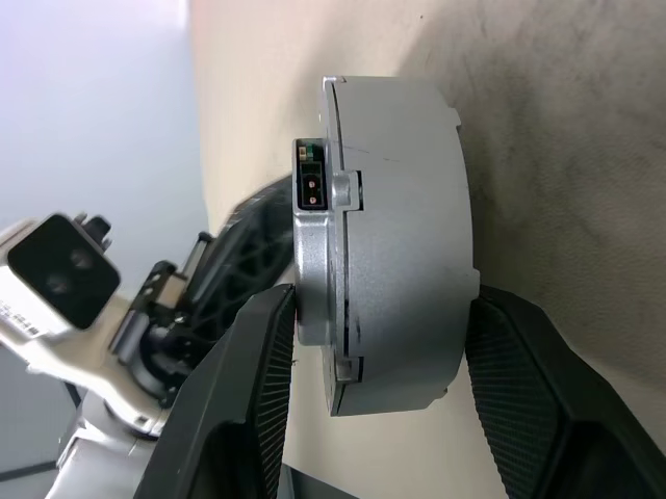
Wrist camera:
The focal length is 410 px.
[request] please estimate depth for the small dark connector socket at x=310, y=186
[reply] Roughly 9.6cm.
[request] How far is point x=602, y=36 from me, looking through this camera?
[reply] It's about 7.6cm away.
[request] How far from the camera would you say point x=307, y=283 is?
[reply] The depth is 9.5cm.
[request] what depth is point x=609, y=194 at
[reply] The camera is 7.8cm from point x=609, y=194.
